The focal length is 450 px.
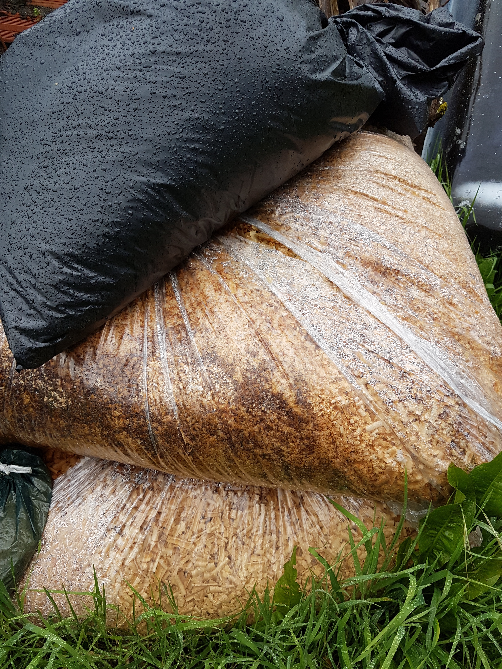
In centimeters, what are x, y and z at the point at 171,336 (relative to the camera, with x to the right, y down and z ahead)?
(-17, 0, 95)

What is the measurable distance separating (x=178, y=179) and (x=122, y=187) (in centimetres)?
11

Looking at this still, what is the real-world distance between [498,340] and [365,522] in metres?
0.51

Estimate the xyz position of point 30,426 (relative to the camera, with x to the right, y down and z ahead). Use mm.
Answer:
(-533, 222, 1091)

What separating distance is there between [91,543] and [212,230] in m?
0.79

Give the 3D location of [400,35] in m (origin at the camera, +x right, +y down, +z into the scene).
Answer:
(0.43, -0.85, 1.28)

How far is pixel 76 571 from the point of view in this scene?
1056 millimetres

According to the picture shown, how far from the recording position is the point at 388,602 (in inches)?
39.9

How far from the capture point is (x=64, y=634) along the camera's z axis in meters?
1.03

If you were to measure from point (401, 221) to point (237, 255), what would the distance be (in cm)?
40

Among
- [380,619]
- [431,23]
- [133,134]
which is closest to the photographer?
[133,134]

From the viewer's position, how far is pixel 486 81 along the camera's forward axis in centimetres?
175

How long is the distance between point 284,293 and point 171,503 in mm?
580

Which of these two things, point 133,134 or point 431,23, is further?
point 431,23

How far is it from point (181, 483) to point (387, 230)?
30.9 inches

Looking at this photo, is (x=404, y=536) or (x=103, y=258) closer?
(x=103, y=258)

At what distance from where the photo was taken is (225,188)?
94cm

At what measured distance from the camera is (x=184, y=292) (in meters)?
1.00

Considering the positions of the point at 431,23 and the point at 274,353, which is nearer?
the point at 274,353

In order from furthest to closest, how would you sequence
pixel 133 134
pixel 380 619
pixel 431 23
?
pixel 431 23 > pixel 380 619 > pixel 133 134

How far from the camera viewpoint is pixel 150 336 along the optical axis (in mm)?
958

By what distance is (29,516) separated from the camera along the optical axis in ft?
3.68

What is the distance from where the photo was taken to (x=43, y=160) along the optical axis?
871mm
